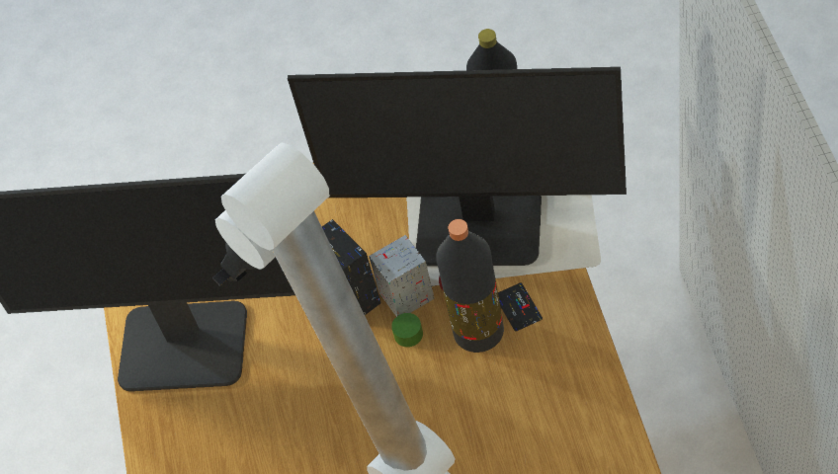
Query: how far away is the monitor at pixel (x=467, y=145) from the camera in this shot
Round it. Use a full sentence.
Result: The monitor at pixel (x=467, y=145) has a depth from the camera of 2.6 m.
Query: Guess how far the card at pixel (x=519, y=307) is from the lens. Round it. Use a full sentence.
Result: The camera's distance to the card at pixel (x=519, y=307) comes out to 2.7 m.
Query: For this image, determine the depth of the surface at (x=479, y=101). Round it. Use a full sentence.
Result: From the lens, the surface at (x=479, y=101) is about 2.5 m away.
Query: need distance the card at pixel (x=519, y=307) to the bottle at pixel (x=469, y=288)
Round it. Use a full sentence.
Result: Between the card at pixel (x=519, y=307) and the bottle at pixel (x=469, y=288), the distance is 0.2 m.
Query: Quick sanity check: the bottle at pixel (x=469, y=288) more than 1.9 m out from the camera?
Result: yes
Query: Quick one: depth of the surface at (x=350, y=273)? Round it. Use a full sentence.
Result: The range from the camera to the surface at (x=350, y=273) is 2.6 m.
